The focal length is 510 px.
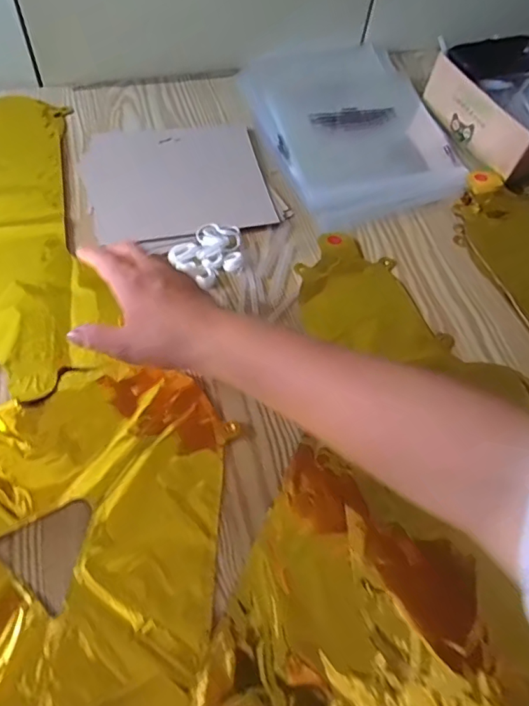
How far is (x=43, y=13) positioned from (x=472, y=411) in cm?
64.5

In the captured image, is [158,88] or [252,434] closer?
[252,434]

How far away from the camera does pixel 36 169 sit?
21.69 inches

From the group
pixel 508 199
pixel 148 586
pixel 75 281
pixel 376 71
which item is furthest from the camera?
pixel 376 71

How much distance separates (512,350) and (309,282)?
8.04 inches

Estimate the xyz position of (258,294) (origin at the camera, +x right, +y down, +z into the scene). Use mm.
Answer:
(-7, -59, 502)

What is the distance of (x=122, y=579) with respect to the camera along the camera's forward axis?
1.201 feet

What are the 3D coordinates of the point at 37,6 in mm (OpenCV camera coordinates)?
(-271, -412, 561)

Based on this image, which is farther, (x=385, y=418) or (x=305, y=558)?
(x=305, y=558)

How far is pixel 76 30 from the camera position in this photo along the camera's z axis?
1.958 feet

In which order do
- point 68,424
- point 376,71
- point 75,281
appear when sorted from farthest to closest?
point 376,71, point 75,281, point 68,424

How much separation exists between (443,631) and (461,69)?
23.93 inches

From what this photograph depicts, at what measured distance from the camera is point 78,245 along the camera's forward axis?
0.51 m

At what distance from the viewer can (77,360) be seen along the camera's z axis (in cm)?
43.8

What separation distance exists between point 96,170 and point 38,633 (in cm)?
49.3

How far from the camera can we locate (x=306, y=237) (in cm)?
55.0

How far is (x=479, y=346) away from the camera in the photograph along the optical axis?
19.82 inches

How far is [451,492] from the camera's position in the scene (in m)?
0.29

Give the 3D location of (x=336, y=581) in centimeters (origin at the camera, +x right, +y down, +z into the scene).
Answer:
(5.1, 16.5, 38.9)

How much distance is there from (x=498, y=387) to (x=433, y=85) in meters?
0.41

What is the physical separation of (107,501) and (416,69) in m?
0.76

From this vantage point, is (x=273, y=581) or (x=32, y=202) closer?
(x=273, y=581)

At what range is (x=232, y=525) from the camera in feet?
1.29
